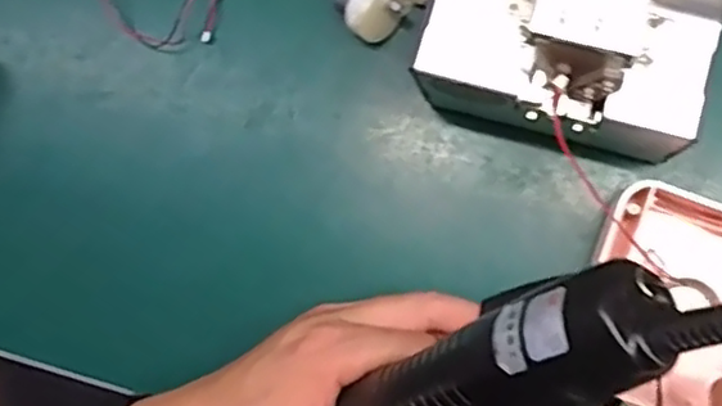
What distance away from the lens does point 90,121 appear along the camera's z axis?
0.453 m

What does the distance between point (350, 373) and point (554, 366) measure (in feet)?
0.400

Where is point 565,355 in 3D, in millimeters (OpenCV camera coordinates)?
(63, 46, 233)

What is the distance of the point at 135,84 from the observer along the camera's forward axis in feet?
1.439

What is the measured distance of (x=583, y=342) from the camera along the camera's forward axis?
0.229 metres

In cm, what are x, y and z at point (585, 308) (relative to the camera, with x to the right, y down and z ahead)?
(6.8, 3.2, 22.9)

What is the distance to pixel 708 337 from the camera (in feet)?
0.660

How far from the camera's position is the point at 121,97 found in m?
0.441

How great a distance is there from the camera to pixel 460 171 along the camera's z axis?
1.335 ft

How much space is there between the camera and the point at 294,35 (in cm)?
42.1

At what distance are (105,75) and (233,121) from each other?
0.073 metres

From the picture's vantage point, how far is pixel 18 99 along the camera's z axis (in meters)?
0.468

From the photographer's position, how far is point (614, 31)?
29.5 centimetres

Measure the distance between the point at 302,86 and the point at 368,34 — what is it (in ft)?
0.157

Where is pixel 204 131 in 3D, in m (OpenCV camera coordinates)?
(-0.081, -0.039, 0.434)
